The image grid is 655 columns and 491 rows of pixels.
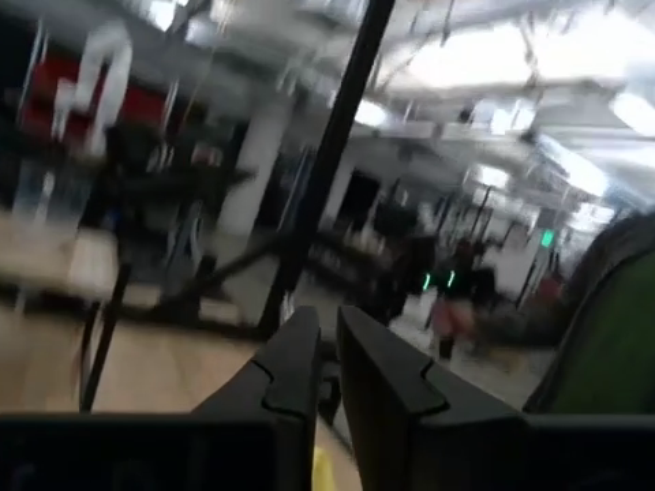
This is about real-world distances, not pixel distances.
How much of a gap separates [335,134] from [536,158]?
4.328 meters

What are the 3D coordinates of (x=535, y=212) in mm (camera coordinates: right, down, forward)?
(2079, -335, 4630)

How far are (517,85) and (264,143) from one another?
7.764ft

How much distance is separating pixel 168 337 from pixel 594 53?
390.8 centimetres

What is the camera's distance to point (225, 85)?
429.7 centimetres

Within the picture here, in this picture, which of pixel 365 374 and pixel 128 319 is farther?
pixel 128 319

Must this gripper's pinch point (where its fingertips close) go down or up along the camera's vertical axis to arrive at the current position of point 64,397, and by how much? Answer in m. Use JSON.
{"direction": "down", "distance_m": 0.150}

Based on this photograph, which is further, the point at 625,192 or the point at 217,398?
the point at 625,192

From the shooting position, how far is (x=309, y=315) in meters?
0.094

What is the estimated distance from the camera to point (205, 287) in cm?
79.1

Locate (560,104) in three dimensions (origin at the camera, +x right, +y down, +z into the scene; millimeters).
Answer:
(1983, -1211, 3962)

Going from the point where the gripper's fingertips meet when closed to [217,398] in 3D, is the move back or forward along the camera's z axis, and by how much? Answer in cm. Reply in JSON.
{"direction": "back", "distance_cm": 4.9}

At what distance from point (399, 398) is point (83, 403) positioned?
49.6 cm

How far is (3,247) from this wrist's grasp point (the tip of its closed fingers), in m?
0.446

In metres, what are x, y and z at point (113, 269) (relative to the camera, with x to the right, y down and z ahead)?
(-0.242, 0.027, 0.481)

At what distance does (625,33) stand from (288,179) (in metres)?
2.885

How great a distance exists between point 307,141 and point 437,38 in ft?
4.895

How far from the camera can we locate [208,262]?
2.776ft

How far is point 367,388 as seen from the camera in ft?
0.256

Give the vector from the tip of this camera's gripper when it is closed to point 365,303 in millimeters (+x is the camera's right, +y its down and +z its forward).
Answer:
(75, 100, 817)

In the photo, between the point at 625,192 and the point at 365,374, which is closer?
the point at 365,374

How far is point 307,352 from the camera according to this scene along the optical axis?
7.6cm

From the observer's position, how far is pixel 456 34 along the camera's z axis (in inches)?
138.06

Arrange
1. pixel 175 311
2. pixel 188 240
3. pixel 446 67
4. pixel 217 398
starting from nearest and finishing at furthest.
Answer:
pixel 217 398
pixel 175 311
pixel 188 240
pixel 446 67

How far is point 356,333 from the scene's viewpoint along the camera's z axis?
8.6 cm

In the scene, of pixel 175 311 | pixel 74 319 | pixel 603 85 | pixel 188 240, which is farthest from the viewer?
pixel 603 85

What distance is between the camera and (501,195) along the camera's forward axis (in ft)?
15.110
